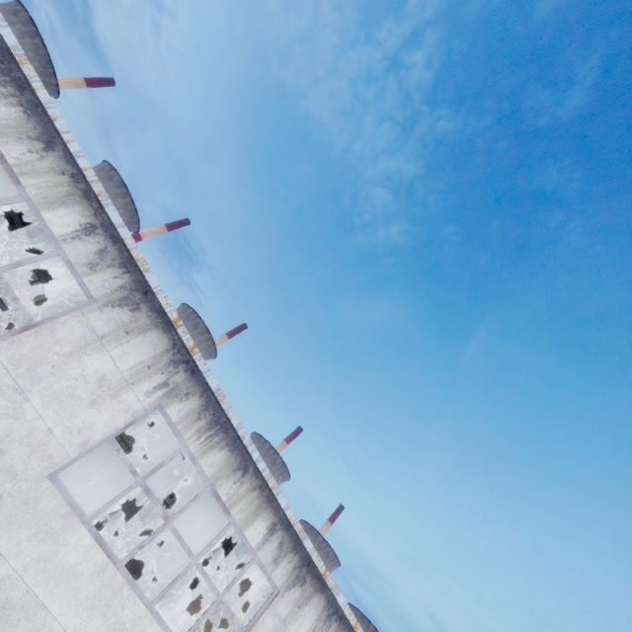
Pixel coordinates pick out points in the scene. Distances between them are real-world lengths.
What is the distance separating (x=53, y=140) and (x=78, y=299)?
53.0 ft

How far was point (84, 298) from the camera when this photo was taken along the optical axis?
18.2 m

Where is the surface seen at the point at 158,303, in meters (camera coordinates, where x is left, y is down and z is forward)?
(3.44, -0.27, 6.91)

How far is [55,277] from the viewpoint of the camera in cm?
1875

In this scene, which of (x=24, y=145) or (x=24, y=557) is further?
(x=24, y=145)

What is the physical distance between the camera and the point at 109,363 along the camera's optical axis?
629 cm

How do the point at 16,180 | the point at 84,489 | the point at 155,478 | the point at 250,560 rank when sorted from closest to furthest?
the point at 16,180 < the point at 250,560 < the point at 84,489 < the point at 155,478

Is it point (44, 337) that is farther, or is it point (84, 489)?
point (84, 489)

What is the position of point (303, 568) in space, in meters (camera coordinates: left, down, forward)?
(0.32, 6.57, 8.23)

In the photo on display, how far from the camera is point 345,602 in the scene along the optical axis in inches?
330

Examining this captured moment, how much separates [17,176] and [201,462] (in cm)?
669

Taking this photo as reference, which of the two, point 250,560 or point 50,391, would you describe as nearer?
point 50,391

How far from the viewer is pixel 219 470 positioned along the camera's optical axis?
7.29 m

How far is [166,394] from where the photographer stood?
6.84 m

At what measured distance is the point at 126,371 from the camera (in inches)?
254

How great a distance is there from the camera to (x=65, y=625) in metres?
5.45

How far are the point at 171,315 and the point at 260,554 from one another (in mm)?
6071

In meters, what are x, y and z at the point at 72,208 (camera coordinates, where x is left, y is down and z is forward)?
(4.82, -2.12, 6.26)

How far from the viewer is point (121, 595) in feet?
19.5

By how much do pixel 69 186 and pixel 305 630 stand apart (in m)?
11.7

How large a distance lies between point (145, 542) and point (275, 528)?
9.73 ft

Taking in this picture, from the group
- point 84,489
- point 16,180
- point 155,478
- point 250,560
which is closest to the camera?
point 16,180

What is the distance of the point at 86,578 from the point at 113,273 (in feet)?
18.6
